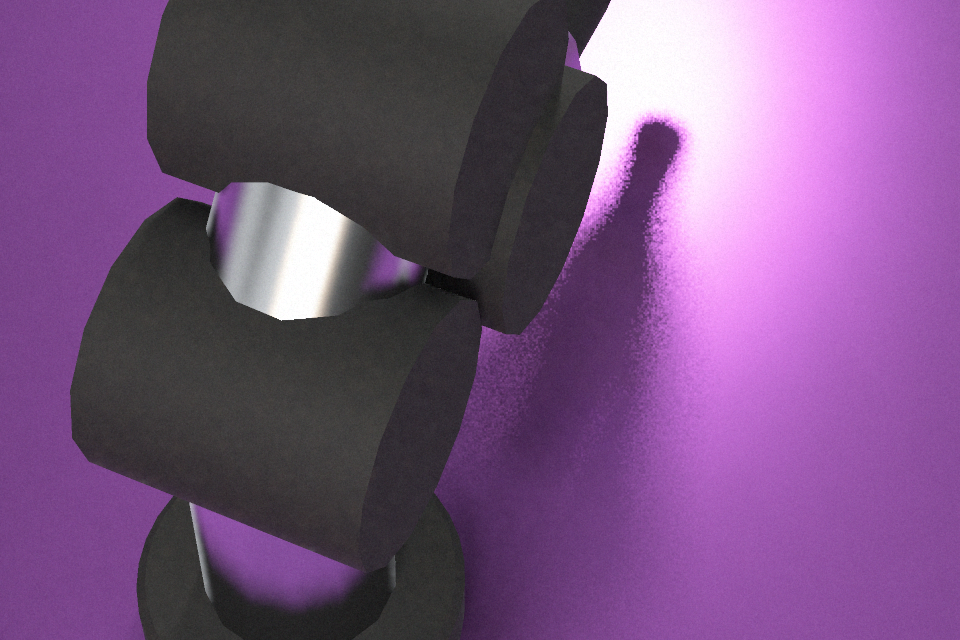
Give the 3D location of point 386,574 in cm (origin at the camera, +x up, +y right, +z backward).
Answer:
(-10.3, -3.8, -80.7)

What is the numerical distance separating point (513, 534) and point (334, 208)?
0.262 meters

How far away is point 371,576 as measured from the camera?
0.788m

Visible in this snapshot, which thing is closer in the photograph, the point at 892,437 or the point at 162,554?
the point at 162,554

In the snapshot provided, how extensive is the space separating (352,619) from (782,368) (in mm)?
261

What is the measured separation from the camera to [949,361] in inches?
37.36

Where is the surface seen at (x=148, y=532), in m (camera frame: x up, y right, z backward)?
(-0.094, -0.147, -0.883)

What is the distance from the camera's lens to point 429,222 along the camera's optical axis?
25.78 inches

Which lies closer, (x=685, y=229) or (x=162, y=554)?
(x=162, y=554)

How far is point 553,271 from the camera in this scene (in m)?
0.792

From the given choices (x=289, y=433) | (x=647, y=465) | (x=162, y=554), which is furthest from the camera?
(x=647, y=465)

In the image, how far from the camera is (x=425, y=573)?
0.833 metres

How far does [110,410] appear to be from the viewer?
2.272 feet

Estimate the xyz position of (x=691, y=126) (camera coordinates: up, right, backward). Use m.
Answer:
(0.101, 0.111, -1.039)

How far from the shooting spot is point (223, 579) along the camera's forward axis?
78.1cm

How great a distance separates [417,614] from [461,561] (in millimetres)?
33

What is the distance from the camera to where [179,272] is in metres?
0.691

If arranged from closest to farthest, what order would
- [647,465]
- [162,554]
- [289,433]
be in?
[289,433] → [162,554] → [647,465]

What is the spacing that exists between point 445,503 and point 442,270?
0.239 metres

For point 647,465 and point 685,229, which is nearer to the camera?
point 647,465

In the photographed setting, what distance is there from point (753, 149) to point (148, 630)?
1.349ft

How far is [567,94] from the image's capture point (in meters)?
0.724

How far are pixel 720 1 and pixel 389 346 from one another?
49.0cm
